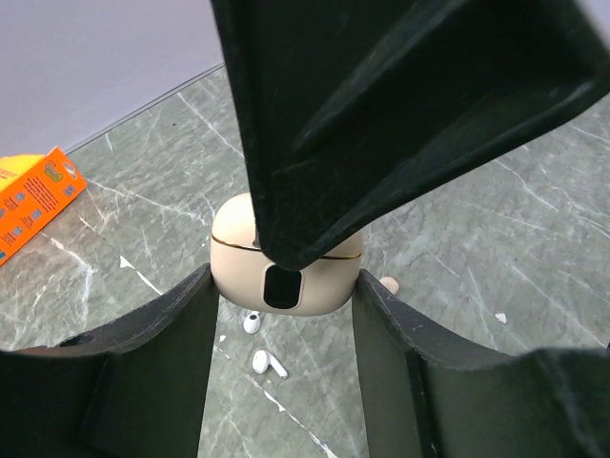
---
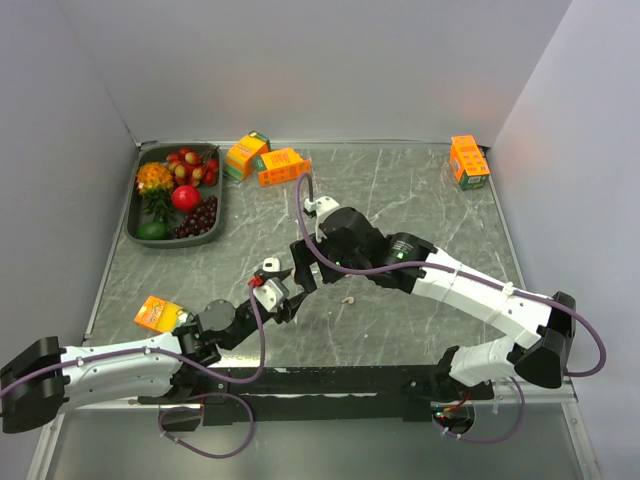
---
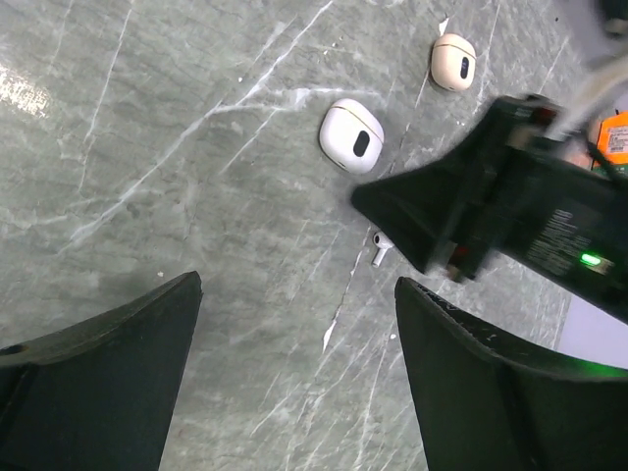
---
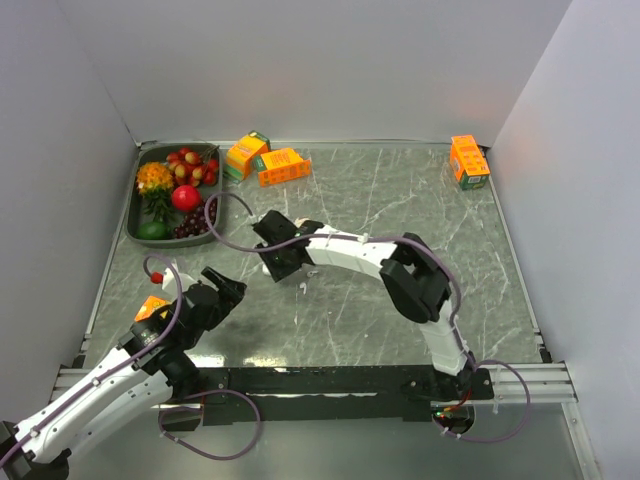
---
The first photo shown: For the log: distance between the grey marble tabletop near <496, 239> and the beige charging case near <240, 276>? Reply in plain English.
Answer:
Around 32.4 centimeters.
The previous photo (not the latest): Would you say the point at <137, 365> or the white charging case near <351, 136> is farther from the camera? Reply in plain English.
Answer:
The white charging case near <351, 136> is more distant.
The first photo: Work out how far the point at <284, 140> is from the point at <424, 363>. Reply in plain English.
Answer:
roughly 5.0 centimeters
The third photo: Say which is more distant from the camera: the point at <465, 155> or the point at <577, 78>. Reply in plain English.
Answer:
The farther one is the point at <577, 78>.
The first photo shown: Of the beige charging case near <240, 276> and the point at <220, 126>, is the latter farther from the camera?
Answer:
Yes.
